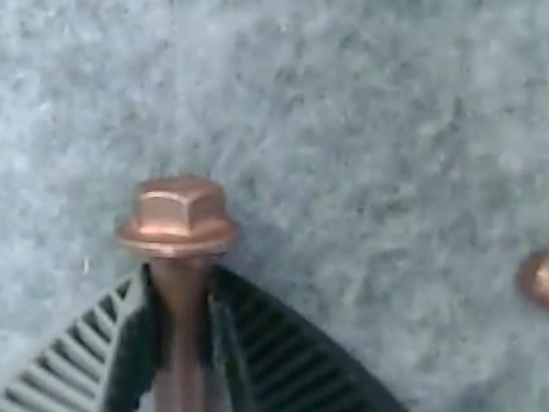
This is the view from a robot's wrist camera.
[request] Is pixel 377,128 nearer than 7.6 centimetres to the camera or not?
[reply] No
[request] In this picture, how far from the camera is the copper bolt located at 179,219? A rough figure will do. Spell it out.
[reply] Eleven centimetres
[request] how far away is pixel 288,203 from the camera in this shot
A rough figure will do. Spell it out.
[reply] Thirteen centimetres
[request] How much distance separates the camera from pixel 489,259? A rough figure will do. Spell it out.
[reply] Thirteen centimetres
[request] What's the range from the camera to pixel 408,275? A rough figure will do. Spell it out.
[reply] Thirteen centimetres
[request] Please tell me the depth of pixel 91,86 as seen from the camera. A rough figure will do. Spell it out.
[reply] Twelve centimetres
